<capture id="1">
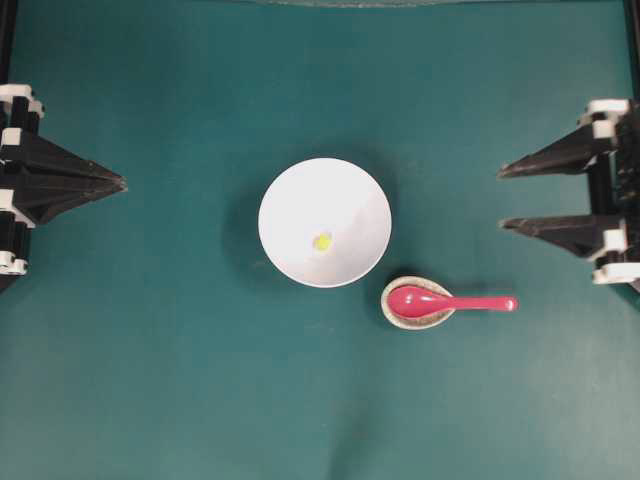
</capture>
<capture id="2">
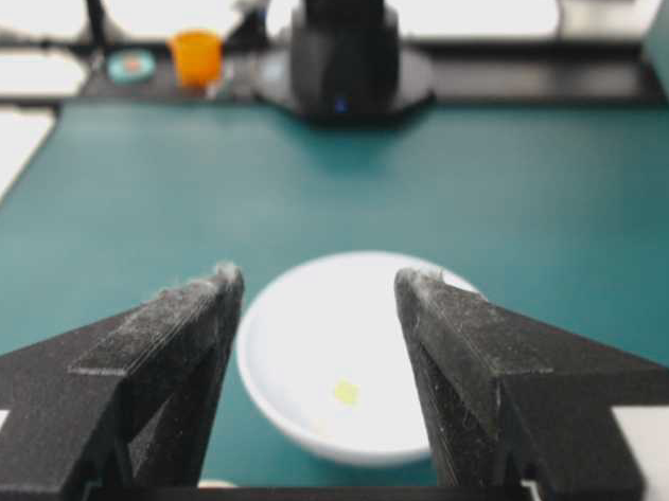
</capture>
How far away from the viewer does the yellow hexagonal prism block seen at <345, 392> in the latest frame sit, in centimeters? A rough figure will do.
42

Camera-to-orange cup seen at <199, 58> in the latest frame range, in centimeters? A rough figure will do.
79

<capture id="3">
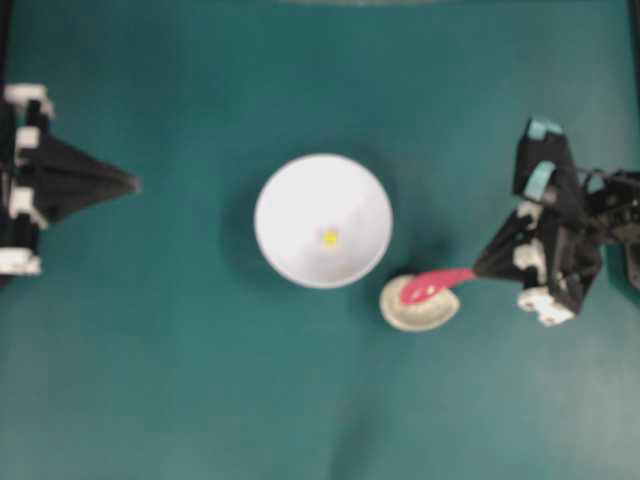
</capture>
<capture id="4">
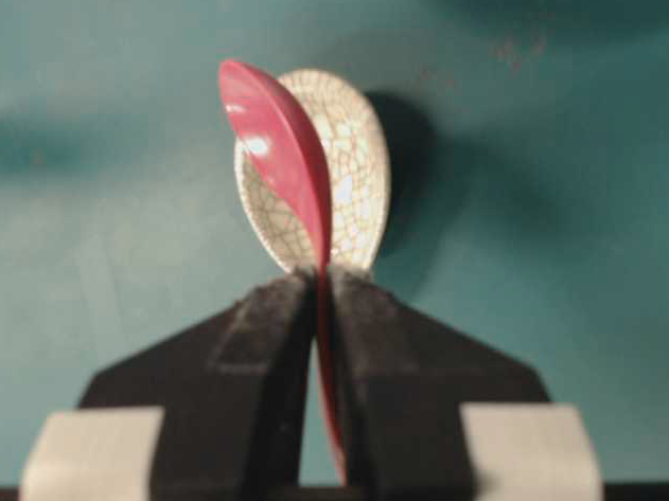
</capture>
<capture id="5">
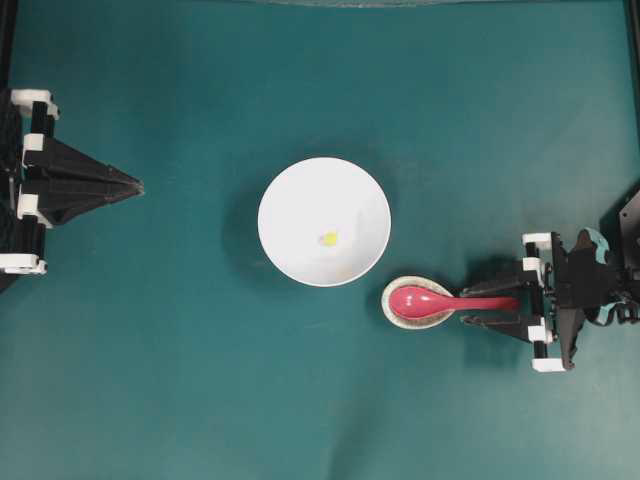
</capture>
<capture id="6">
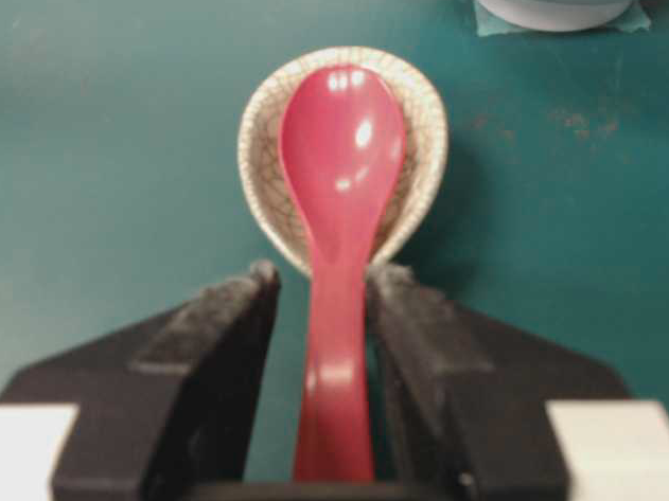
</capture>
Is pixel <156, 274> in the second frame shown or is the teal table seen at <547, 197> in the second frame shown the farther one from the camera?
teal table seen at <547, 197> in the second frame shown

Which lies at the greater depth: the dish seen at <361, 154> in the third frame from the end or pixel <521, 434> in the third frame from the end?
dish seen at <361, 154> in the third frame from the end

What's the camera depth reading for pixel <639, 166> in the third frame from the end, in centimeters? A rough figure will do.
25

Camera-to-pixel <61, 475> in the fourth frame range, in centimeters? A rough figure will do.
7

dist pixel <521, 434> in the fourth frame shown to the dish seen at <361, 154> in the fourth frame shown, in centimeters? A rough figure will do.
20

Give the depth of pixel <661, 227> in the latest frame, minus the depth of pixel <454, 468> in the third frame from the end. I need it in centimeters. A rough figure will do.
14

